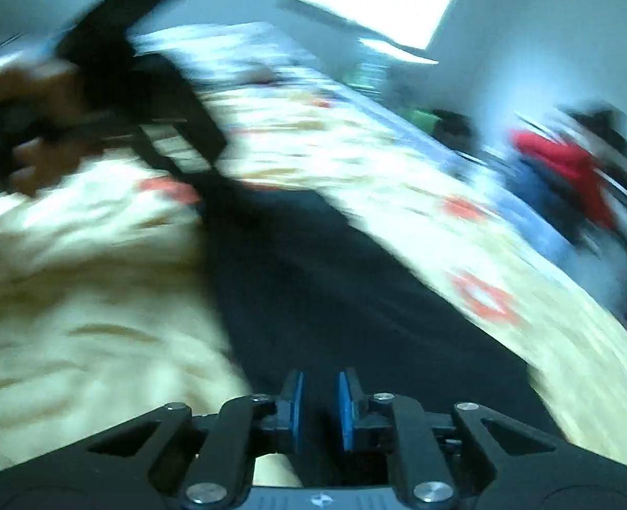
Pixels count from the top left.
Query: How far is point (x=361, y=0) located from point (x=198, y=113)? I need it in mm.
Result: I'd say 2530 millimetres.
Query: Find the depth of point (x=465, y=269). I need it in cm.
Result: Somewhere near 48 centimetres.
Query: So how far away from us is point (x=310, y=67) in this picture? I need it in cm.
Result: Point (x=310, y=67) sits about 148 centimetres away.
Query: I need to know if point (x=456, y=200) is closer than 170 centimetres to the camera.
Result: Yes
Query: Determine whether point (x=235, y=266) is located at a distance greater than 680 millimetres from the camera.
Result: No
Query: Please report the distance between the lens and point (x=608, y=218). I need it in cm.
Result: Approximately 159 centimetres.
